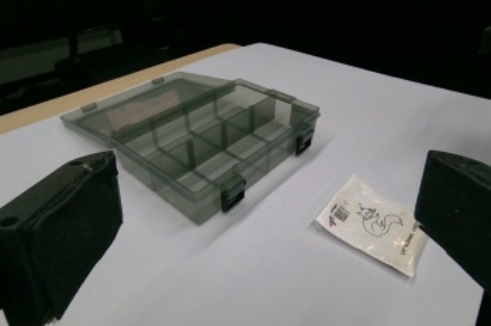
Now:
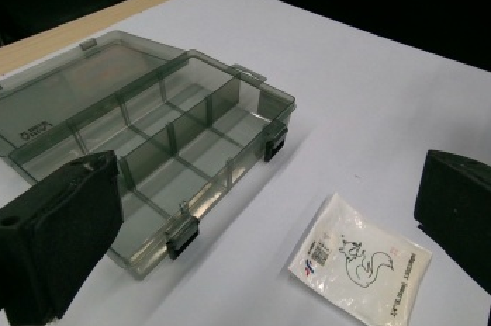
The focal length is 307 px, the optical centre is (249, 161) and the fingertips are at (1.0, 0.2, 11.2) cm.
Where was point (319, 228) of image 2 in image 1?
[340, 195]
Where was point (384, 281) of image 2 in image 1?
[395, 233]
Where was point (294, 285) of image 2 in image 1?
[320, 234]
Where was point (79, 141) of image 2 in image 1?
[155, 137]
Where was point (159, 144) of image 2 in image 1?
[213, 143]
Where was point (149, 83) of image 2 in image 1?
[206, 101]
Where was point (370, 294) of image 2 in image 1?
[383, 241]
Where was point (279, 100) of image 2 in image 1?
[306, 111]
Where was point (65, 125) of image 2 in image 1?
[147, 122]
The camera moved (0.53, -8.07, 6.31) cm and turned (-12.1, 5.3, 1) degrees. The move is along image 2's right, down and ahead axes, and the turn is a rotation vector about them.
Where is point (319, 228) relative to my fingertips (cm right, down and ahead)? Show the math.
Match in image 1: (340, 195)
Lens distortion: small
Corrected for the turn = (340, 195) rotated by (12.1, -5.3, -1) degrees = (310, 129)
Disparity in y = 129 - 228 = -99 px
Pixels from centre = 129 - 161 = -32 px
Depth = (focal length × move down - pixels from centre × move ahead) / disparity = (307 × (-8.07) - (-32) × 6.31) / (-99) = (-2477.49 - (-201.92)) / (-99) = -2275.57 / (-99) = 23.0 cm
Right of the camera = (x - centre x) × depth / focal length = (319 - 249) × 23.0 / 307 = 5.2 cm
Down from the camera = (y - centre y) × depth / focal length = (228 - 161) × 23.0 / 307 = 5.0 cm
From the fingertips = (right, down, depth) - fingertips = (5.2, 5.0, 23.0) - (1.0, 0.2, 11.2) = (4.2, 4.8, 11.8) cm
Is that point where the fingertips would close? no
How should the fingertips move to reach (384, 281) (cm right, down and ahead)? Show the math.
Match in image 1: (395, 233)
Lens distortion: small
Corrected for the turn = (395, 233) rotated by (12.1, -5.3, -1) degrees = (359, 163)
Disparity in y = 163 - 281 = -118 px
Pixels from centre = 163 - 161 = 2 px
Depth = (focal length × move down - pixels from centre × move ahead) / disparity = (307 × (-8.07) - 2 × 6.31) / (-118) = (-2477.49 - 12.62) / (-118) = -2490.11 / (-118) = 21.1 cm
Right of the camera = (x - centre x) × depth / focal length = (384 - 249) × 21.1 / 307 = 9.3 cm
Down from the camera = (y - centre y) × depth / focal length = (281 - 161) × 21.1 / 307 = 8.2 cm
From the fingertips = (right, down, depth) - fingertips = (9.3, 8.2, 21.1) - (1.0, 0.2, 11.2) = (8.3, 8.0, 9.9) cm
Is that point where the fingertips would close? no
